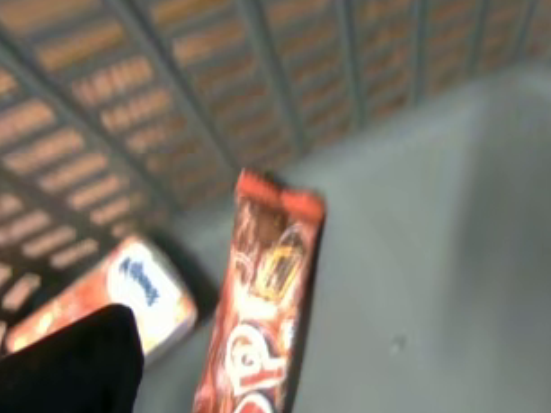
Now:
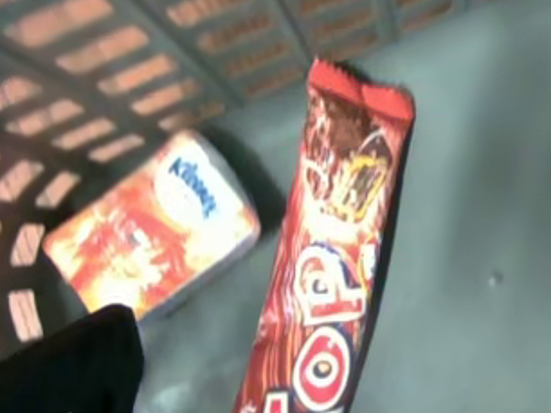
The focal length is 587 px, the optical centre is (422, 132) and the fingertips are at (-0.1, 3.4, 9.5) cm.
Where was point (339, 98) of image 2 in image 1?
[262, 201]
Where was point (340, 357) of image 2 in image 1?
out of view
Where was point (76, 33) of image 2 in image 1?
[54, 161]
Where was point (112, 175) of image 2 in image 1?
[68, 278]
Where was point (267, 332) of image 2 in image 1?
[202, 405]
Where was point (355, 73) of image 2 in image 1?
[275, 180]
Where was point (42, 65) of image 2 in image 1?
[25, 186]
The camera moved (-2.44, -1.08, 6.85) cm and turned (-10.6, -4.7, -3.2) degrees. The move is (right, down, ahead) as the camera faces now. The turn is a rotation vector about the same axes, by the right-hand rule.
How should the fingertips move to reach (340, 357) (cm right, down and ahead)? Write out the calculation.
Same point in image 1: out of view, so can't triangulate
Estimated depth: about 23.6 cm
Right of the camera = (x - centre x) * depth / focal length = (340 - 422) * 23.6 / 587 = -3.3 cm
Down from the camera = (y - centre y) * depth / focal length = (357 - 132) * 23.6 / 587 = 9.0 cm
From the fingertips = (right, down, depth) - fingertips = (-3.3, 9.0, 23.6) - (-0.1, 3.4, 9.5) = (-3.2, 5.6, 14.1) cm
Between the fingers? no
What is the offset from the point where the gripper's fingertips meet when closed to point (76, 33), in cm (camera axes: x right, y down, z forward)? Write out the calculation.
Same point in image 1: (54, 161)
Lens distortion: small
With the camera's turn undone = (54, 161) rotated by (10.6, 4.7, 3.2) degrees = (116, 34)
Parallax in x = 116 - 76 = 40 px
Pixels from centre = 116 - 422 = -306 px
Depth = (focal length * move right - pixels from centre * move ahead) / parallax = (587 * (-2.44) - (-306) * 6.85) / 40 = (-1432.28 - (-2096.1)) / 40 = 663.82 / 40 = 16.6 cm
Right of the camera = (x - centre x) * depth / focal length = (76 - 422) * 16.6 / 587 = -9.8 cm
Down from the camera = (y - centre y) * depth / focal length = (33 - 132) * 16.6 / 587 = -2.8 cm
From the fingertips = (right, down, depth) - fingertips = (-9.8, -2.8, 16.6) - (-0.1, 3.4, 9.5) = (-9.7, -6.2, 7.1) cm
Between the fingers? no
